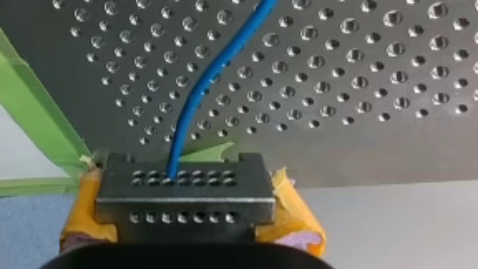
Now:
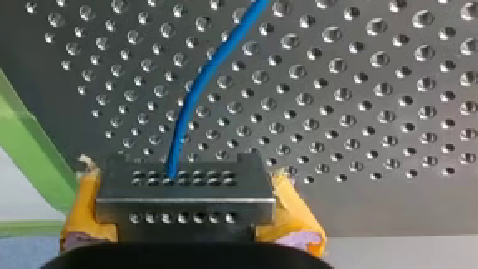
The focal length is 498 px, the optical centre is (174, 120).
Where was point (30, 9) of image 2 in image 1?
out of view
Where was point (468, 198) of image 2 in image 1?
out of view
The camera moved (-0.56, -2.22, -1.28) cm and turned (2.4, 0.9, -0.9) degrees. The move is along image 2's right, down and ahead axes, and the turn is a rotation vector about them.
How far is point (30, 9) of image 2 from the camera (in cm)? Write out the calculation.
Match in image 1: out of view, so can't triangulate
Depth by eye: about 27.6 cm
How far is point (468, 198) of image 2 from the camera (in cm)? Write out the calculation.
Match in image 1: out of view, so can't triangulate
Depth by eye: about 31.0 cm
